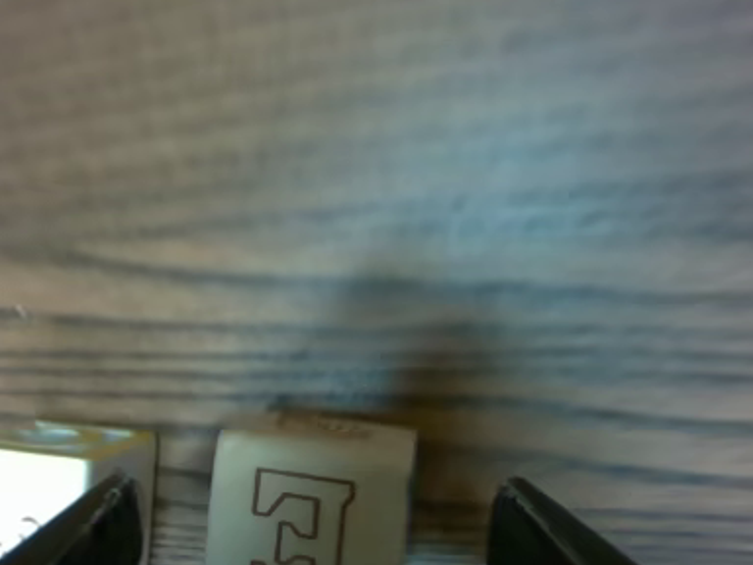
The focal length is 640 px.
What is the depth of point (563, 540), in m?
0.072
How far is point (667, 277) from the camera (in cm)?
11.7
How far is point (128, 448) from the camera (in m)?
0.121
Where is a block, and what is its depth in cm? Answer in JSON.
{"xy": [310, 469], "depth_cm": 9.5}
